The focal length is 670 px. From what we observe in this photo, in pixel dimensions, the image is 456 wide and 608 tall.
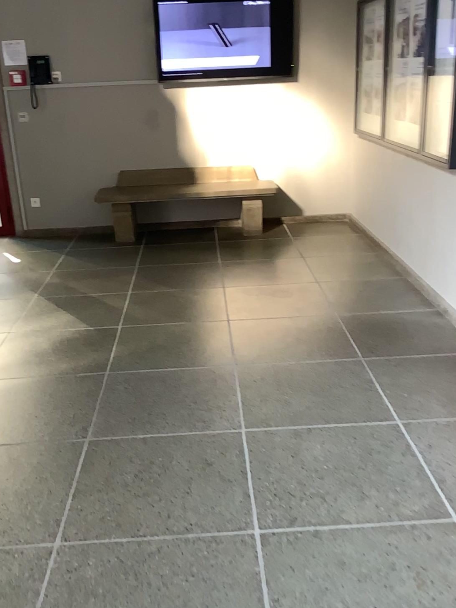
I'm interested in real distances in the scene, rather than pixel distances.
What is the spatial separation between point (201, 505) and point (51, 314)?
235cm

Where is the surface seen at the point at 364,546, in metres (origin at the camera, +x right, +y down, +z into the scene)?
(0.45, 0.80, 2.20)

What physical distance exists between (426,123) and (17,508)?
3.29 m

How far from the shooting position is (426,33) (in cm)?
412

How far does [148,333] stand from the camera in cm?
405

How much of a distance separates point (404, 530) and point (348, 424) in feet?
2.39

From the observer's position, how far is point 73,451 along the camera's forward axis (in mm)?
2809

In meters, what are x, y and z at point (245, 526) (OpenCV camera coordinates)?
(0.06, 0.78, 2.31)

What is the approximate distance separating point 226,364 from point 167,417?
2.07ft

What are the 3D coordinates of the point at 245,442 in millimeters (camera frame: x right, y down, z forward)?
(74, 591, 2837)

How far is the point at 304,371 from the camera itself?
3.48 metres

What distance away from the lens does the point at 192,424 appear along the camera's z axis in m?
3.00

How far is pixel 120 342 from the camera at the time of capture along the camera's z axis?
3.94 meters

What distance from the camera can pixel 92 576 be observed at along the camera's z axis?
211 centimetres

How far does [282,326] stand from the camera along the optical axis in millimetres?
4066

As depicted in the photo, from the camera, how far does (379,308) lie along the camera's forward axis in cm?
429
